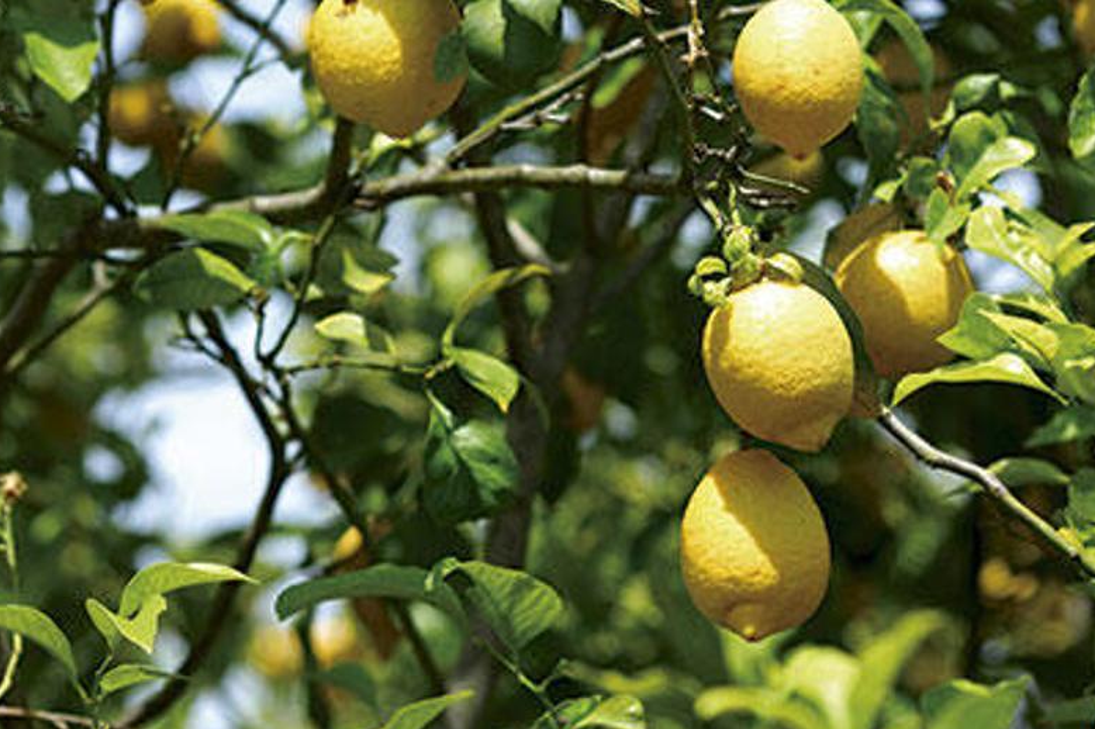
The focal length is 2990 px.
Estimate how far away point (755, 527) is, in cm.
132.6
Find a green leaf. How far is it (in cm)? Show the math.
Position in the image: (369, 588)
Edge pixels: (279, 593), (452, 588)
Size in pixels = sqrt((452 - 279)^2 + (593 - 588)^2) = 173 px
Physical size ≈ 8.1 cm
Distance = focal length * physical size / size in pixels = 2990 * 8.1 / 173 = 140.0 cm
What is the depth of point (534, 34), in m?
1.422
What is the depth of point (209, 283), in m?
1.616
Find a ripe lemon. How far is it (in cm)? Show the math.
Position in the image: (753, 546)
Edge pixels: (741, 451), (766, 635)
Size in pixels = sqrt((766 - 741)^2 + (635 - 451)^2) = 186 px
Physical size ≈ 8.2 cm
Distance = focal length * physical size / size in pixels = 2990 * 8.2 / 186 = 131.8 cm
